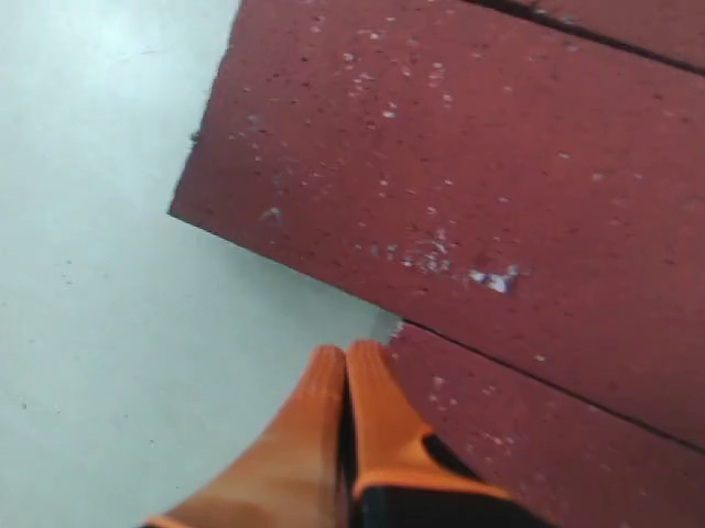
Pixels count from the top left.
Q: Between pixel <508, 352> and pixel <256, 282>, which is further from where the shot was taken? Use a full sentence.
A: Of pixel <256, 282> and pixel <508, 352>, the camera is farther from pixel <256, 282>.
Q: Who is nearer to the camera, pixel <605, 499> or pixel <139, 363>? Use a full sentence.
A: Between pixel <605, 499> and pixel <139, 363>, the one closer to the camera is pixel <605, 499>.
Q: What depth does the camera see pixel <263, 184> at? Use a full sentence.
A: As far as I can tell, pixel <263, 184> is 224 millimetres from the camera.
Q: is pixel <373, 28> further away than 500 millimetres from cam
A: No.
Q: Depth of pixel <702, 145> from the viewer? Use a full sentence.
A: Looking through the camera, pixel <702, 145> is about 185 millimetres away.
Q: Distance between pixel <256, 282> and pixel <139, 363> please
Use a full sentence.
A: The distance of pixel <256, 282> from pixel <139, 363> is about 85 millimetres.
